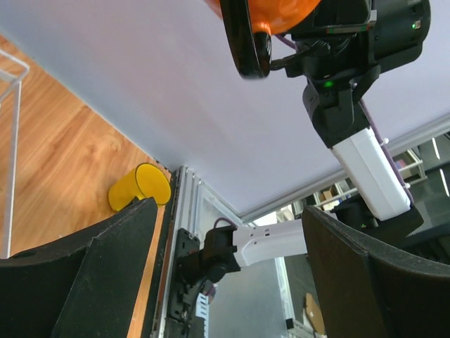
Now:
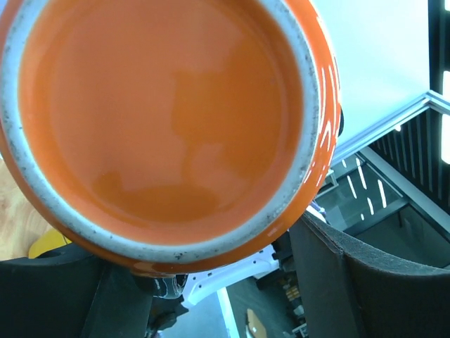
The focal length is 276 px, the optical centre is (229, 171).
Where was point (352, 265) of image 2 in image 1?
on the gripper
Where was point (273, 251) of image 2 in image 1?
hidden
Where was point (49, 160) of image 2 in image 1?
out of view
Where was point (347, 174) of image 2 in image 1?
[440, 167]
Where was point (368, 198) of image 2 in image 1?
out of view
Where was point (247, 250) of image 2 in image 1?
moved
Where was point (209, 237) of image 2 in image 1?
moved
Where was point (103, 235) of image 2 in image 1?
moved
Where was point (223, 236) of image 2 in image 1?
moved
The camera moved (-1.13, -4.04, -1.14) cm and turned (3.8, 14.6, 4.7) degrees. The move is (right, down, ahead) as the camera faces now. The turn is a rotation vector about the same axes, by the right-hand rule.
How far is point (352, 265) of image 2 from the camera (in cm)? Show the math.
Match in image 1: it moves with the camera, so can't triangulate
Depth by eye ≈ 7.0 cm
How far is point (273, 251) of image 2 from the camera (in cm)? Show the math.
Match in image 1: hidden, so can't triangulate
Depth by eye ≈ 51.3 cm
